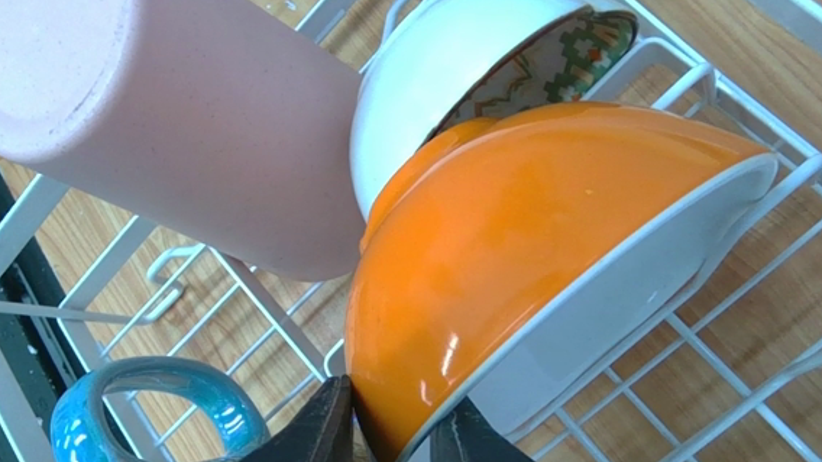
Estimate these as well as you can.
From the image, the width of the bowl at 557,210 is estimated at 3.3 inches.
The bowl at 557,210 sits 4.3 inches from the camera.
